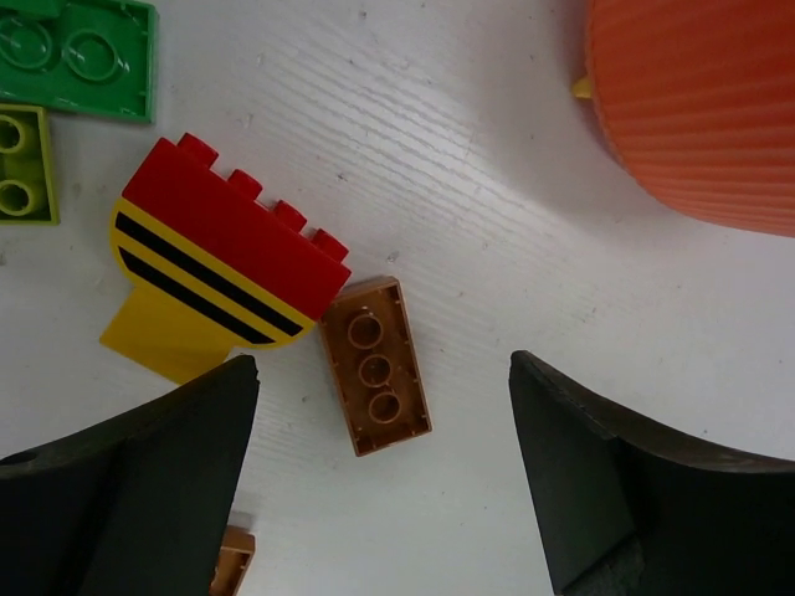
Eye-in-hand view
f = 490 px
- How much more forward travel do the fingers need to be level with the lime-green six-stud plastic brick at (29, 201), in cm? Tell me briefly.
- 2.7 cm more.
- How far does the arm still need to advance before the fingertips are even with the block at (365, 332), in cm? Tell me briefly.
- 2.6 cm in the pointing direction.
- What's the left-right separation from the fingertips to the lime-green six-stud plastic brick at (29, 201), in cm? Tell me briefly.
- I'd say 9.7 cm left.
- how much left or right till im lined up with the block at (365, 332)
(in cm) Tell me briefly.
- Roughly 0.7 cm left.
